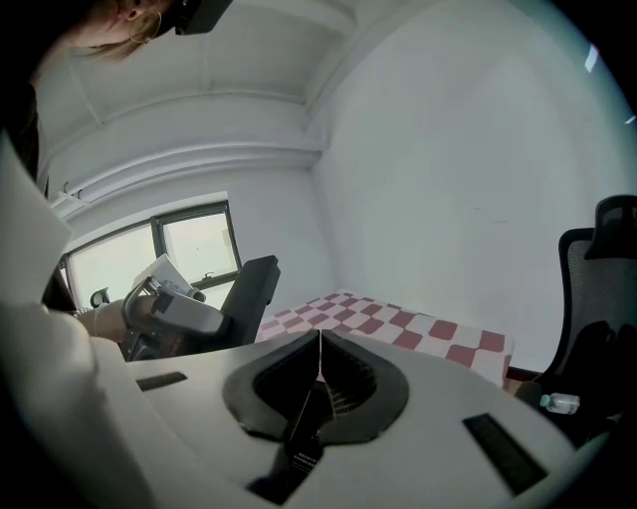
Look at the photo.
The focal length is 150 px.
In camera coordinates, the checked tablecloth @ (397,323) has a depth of 0.436 metres.
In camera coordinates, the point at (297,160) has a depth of 1.521 metres.
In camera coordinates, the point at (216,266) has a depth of 1.573 metres.
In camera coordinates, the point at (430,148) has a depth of 0.652 metres.
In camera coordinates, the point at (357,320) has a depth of 0.521 metres.
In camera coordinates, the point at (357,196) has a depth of 1.264 metres.
